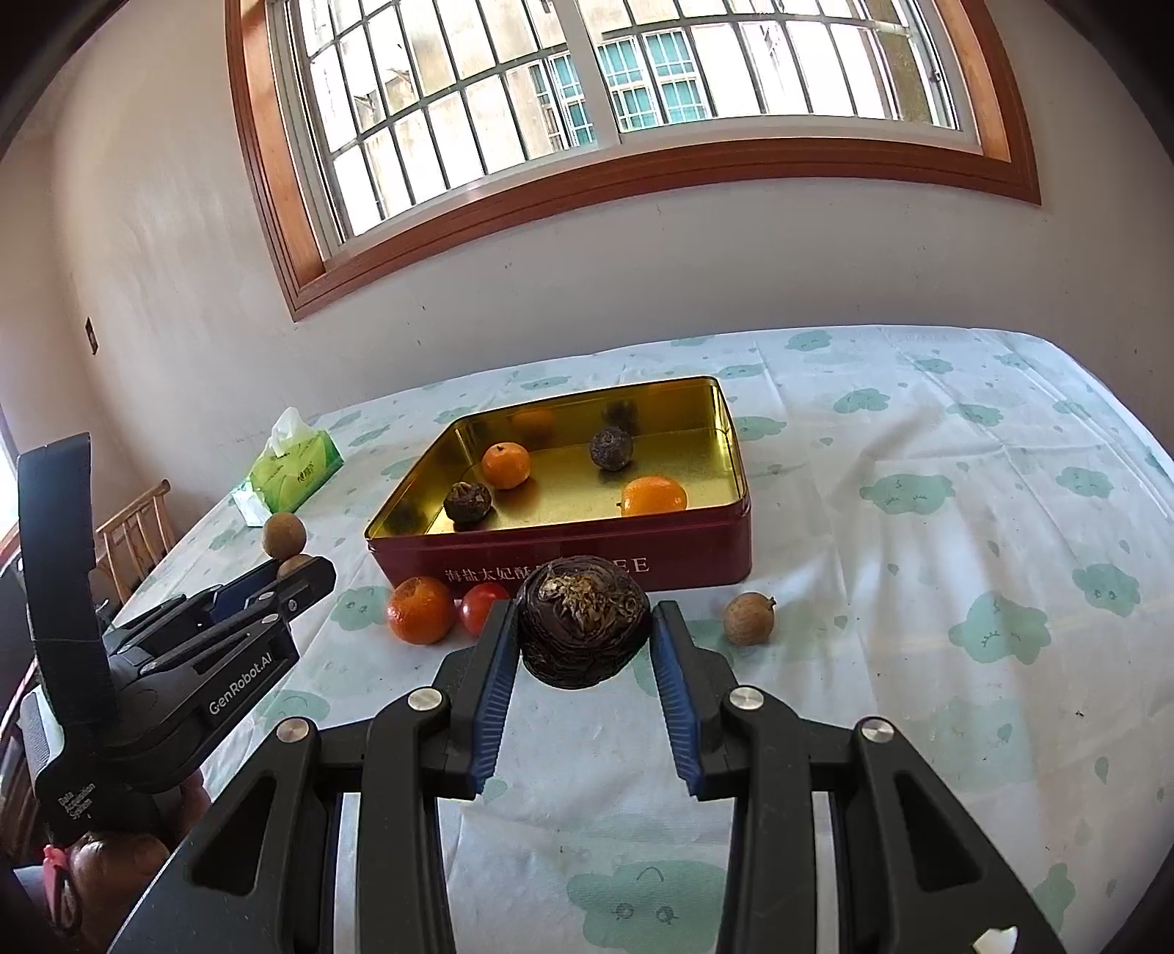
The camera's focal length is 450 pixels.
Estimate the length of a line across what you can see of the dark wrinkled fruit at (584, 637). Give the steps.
Physical size: about 3.6 cm
Edges: (582, 556), (586, 686)
Size in pixels = sqrt((586 - 582)^2 + (686 - 556)^2) = 130 px
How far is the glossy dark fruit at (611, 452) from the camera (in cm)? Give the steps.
Physical size: about 3.7 cm
Edges: (611, 426), (611, 471)
Size in pixels = 471 - 426 = 45 px
Depth = focal length * physical size / size in pixels = 450 * 3.7 / 45 = 37.0 cm
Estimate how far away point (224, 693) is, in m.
0.095
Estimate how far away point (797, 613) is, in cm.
20.6
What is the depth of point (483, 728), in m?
0.075
